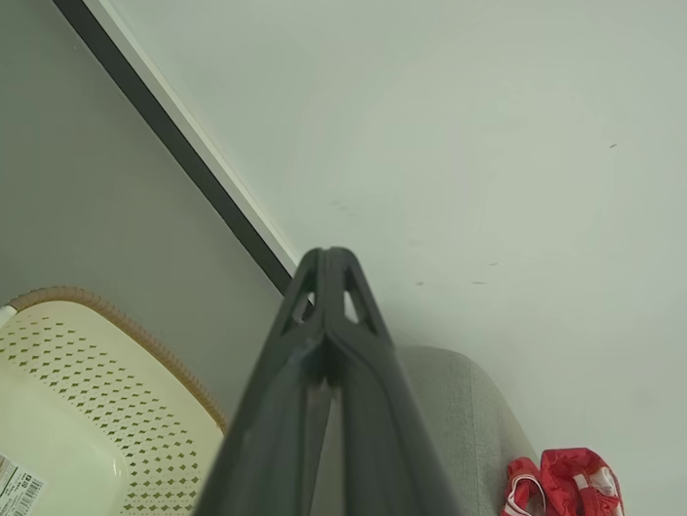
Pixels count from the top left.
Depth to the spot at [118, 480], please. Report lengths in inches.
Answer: 20.2
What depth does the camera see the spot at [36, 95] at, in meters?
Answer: 0.538
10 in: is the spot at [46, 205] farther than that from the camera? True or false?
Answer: true
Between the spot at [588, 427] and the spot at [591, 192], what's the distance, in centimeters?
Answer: 58.8
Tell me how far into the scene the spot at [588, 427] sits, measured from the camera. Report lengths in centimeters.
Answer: 100.5
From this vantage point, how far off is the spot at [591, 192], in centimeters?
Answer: 66.1
